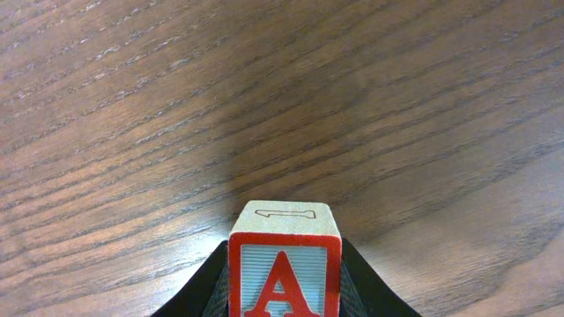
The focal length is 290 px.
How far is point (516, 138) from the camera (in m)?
0.095
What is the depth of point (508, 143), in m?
0.095
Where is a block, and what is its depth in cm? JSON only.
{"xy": [285, 237], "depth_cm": 7.4}
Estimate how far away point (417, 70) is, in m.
0.095
